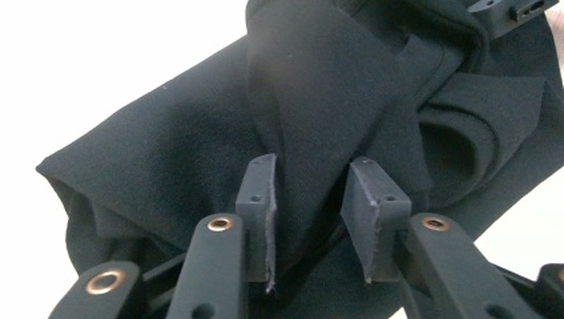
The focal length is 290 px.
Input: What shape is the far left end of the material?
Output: It comes to a pointed corner.
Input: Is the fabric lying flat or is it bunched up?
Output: It is bunched up, with loose folds and creases.
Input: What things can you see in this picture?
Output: Dark fabric, gripper fingers, white surface
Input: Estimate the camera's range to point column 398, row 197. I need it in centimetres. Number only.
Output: 7.2
